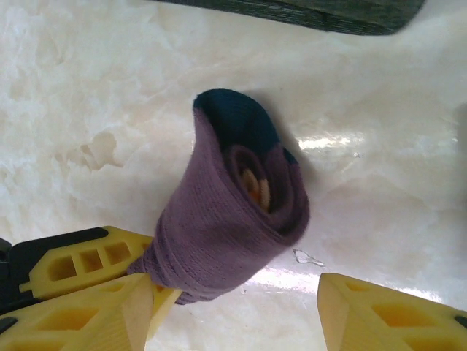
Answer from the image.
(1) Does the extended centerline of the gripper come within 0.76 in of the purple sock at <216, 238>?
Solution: Yep.
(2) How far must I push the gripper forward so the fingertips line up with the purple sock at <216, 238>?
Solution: ~19 mm.
